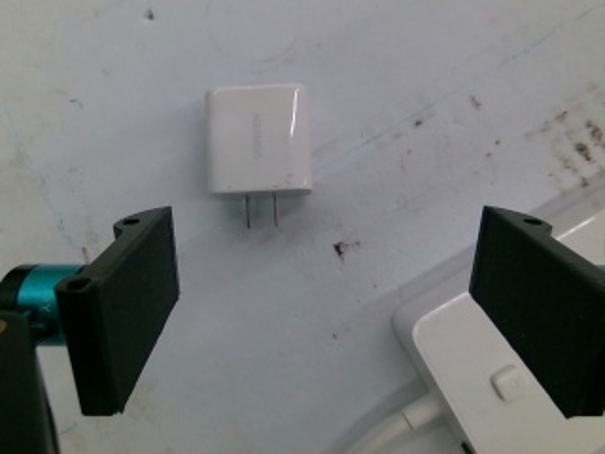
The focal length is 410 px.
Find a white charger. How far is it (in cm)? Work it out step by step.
Pixel: (259, 165)
Endpoints: (209, 158), (309, 154)
Apparent span = √((309 − 209)² + (158 − 154)²) = 100 px
Actual span ≈ 4.4 cm
Depth = focal length × actual span / apparent span = 410 × 4.4 / 100 = 18.0 cm
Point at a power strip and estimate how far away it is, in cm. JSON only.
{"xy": [505, 419], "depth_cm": 17.2}
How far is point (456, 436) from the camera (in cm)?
19.1
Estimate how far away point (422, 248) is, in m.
0.205
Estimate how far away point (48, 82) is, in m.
0.209
